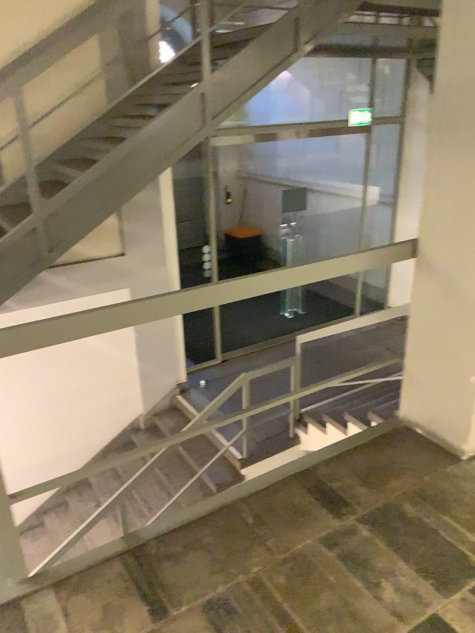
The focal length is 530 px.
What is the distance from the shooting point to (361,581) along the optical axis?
173 cm

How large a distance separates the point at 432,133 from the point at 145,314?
52.9 inches

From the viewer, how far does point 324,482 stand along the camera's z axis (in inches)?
85.0

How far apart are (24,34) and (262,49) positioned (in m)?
2.05

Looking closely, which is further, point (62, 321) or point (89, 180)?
point (89, 180)

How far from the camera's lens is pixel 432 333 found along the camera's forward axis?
2.28 metres

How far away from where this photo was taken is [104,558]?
1844mm

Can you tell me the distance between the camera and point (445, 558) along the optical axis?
5.89 ft

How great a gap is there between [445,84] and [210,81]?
7.36 feet

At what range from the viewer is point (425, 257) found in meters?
2.25

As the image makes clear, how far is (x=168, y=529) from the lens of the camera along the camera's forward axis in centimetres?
195

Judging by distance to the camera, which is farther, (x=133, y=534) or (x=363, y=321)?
(x=363, y=321)

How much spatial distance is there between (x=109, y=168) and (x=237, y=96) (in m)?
1.13

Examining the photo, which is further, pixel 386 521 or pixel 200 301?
pixel 386 521

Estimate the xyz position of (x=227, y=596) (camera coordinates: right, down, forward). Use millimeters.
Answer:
(-28, 918, 1685)

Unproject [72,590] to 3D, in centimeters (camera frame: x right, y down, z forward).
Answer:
(-54, 92, 173)

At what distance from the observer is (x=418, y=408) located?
2426mm

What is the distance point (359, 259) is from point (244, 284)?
0.50 meters

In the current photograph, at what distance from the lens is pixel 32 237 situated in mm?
3494

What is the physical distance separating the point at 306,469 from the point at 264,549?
1.48 ft

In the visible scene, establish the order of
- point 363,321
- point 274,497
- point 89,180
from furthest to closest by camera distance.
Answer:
point 363,321 > point 89,180 > point 274,497

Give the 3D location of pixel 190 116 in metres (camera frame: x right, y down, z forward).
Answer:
(-0.33, -1.40, 3.81)

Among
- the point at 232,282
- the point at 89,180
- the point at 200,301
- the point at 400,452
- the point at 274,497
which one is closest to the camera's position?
the point at 200,301
